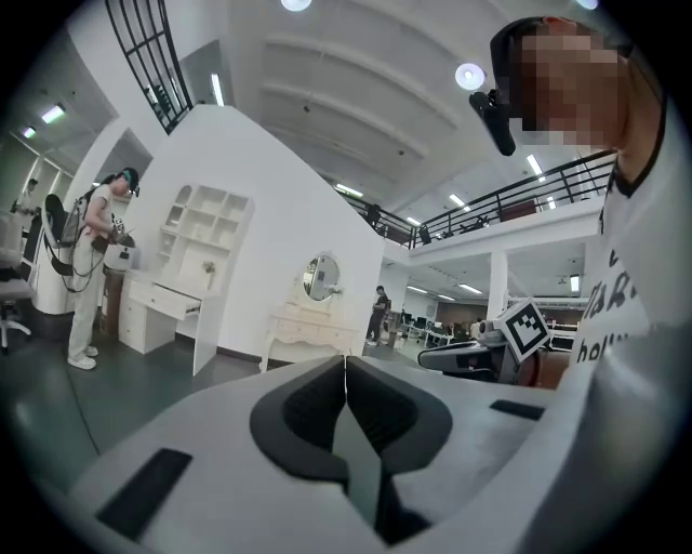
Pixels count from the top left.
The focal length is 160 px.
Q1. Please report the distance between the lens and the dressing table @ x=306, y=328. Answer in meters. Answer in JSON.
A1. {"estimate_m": 1.57}

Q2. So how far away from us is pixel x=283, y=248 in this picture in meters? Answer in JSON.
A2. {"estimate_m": 1.94}

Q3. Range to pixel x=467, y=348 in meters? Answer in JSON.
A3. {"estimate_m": 0.19}

